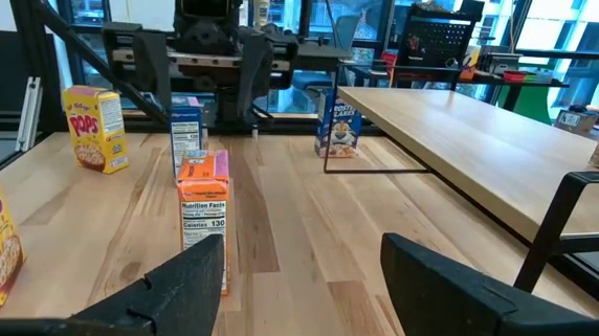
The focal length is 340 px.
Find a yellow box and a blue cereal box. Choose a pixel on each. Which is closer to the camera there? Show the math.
Yellow box: at (92, 104), depth: about 48.9 cm
Blue cereal box: at (346, 132), depth: about 63.5 cm
Comparison: 48.9 < 63.5
Closer: yellow box
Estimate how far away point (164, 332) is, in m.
0.063
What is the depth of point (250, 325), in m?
0.294
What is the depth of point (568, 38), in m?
3.780
